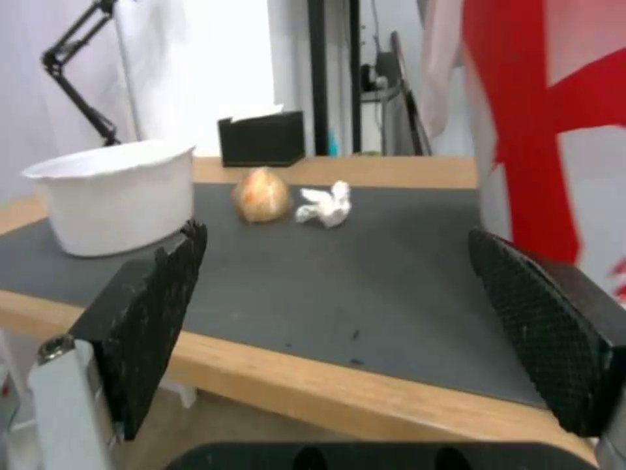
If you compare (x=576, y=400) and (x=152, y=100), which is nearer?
(x=576, y=400)

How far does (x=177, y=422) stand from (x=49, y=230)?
0.889m

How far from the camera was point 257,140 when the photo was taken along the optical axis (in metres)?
0.864

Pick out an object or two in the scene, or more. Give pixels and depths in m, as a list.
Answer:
- crumpled tissue (323, 205): 0.450 m
- black tissue box (261, 138): 0.860 m
- white bowl (111, 196): 0.408 m

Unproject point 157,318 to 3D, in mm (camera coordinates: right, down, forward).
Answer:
(-45, 19, 91)

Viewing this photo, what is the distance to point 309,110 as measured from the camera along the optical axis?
1180 millimetres

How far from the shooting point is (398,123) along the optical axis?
2.684m

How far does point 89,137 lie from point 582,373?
140.9 cm

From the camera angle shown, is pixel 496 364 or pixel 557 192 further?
pixel 496 364

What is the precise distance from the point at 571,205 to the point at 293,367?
0.205 meters

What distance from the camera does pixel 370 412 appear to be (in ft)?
0.733

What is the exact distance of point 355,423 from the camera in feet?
0.754

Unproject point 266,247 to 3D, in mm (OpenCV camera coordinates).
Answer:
(-64, 15, 426)

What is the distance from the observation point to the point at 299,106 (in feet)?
3.652

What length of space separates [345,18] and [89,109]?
3.373 feet

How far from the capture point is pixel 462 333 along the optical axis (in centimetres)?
27.0

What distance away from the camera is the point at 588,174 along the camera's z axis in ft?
0.550

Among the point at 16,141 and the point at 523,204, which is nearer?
the point at 523,204
